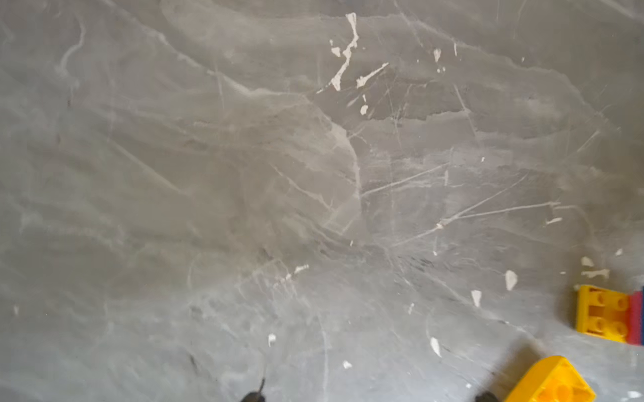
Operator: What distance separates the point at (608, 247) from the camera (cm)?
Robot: 23.2 centimeters
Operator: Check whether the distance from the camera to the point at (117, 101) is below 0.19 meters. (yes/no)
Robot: no
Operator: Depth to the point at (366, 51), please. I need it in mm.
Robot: 255 millimeters
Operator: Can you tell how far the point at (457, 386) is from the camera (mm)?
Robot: 207 millimeters
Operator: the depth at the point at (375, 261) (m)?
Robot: 0.222 meters
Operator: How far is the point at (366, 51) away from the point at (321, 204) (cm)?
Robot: 11.5 centimeters
